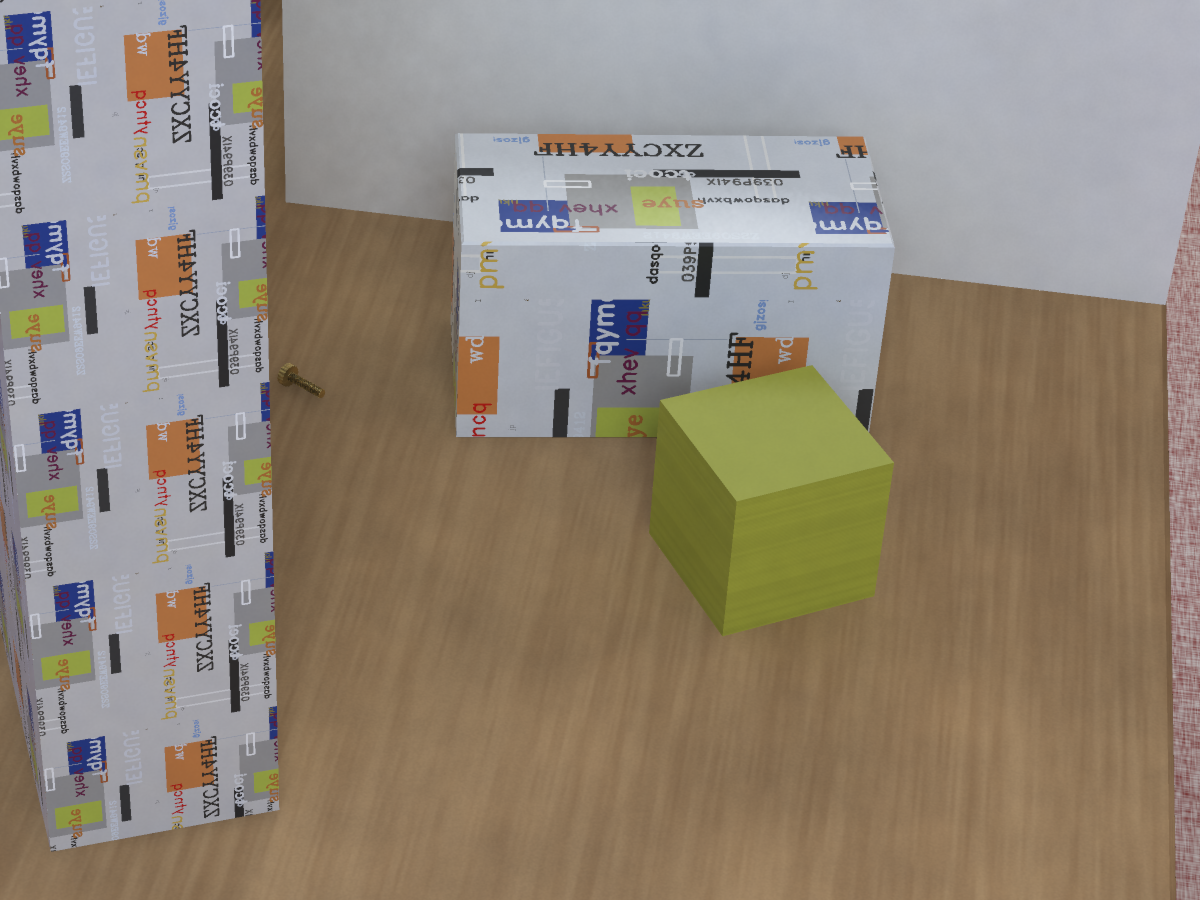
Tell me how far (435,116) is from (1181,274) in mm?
1738

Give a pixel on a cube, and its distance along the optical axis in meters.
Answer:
[769, 498], 0.776 meters

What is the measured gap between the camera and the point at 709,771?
29.85 inches

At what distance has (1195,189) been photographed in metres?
2.69

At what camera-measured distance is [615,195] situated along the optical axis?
848 mm

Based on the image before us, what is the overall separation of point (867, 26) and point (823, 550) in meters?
0.19

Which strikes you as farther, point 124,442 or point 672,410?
point 672,410

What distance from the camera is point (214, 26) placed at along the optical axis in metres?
0.59

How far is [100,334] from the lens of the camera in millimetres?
630

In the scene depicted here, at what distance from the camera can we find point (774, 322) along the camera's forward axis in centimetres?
84.9

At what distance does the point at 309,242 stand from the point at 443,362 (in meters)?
0.08

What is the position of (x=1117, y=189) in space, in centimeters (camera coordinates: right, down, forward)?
(16.9, -8.5, 92.2)

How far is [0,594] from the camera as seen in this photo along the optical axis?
765 millimetres

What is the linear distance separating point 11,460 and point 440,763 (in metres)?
0.16

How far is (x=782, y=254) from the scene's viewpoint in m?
0.83

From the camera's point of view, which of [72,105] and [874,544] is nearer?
[72,105]

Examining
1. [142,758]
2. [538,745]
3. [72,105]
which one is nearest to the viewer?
[72,105]

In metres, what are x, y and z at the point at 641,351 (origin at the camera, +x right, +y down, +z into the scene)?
(0.013, -0.030, 0.852)
